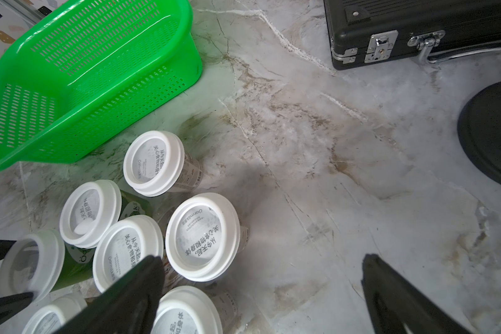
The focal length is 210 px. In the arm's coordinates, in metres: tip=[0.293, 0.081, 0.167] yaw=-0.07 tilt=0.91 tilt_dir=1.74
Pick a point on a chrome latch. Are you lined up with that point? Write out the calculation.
Chrome latch: at (382, 42)
Where the gripper would land if it went straight down: (304, 253)
Offset right in the picture: about 0.108 m
Offset up in the picture: about 0.203 m
Picture right, in the arm's axes = (cos(yaw), sin(yaw)) = (cos(-0.07), sin(-0.07)) = (0.998, -0.070)
Picture up, in the arm's axes = (-sin(yaw), cos(yaw)) = (0.070, 0.998)
Move = offset right * picture right + offset up * picture up = 0.108 * (0.998, -0.070) + 0.203 * (0.070, 0.998) = (0.122, 0.195) m
New position = tip + move = (0.293, 0.081) + (0.122, 0.195) = (0.415, 0.276) m
Distance to move = sqrt(0.122^2 + 0.195^2) = 0.230 m
Lined up (within 0.02 m)? 0.230 >= 0.02, so no
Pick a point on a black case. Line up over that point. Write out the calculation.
Black case: at (467, 0)
Where the gripper would land if it went straight down: (304, 253)
Offset right in the picture: about 0.184 m
Offset up in the picture: about 0.217 m
Picture right, in the arm's axes = (cos(yaw), sin(yaw)) = (cos(-0.07), sin(-0.07)) = (0.998, -0.070)
Picture up, in the arm's axes = (-sin(yaw), cos(yaw)) = (0.070, 0.998)
Move = offset right * picture right + offset up * picture up = 0.184 * (0.998, -0.070) + 0.217 * (0.070, 0.998) = (0.199, 0.204) m
New position = tip + move = (0.293, 0.081) + (0.199, 0.204) = (0.492, 0.285) m
Distance to move = sqrt(0.199^2 + 0.204^2) = 0.285 m
Lined up already (within 0.02 m)? 0.285 >= 0.02, so no
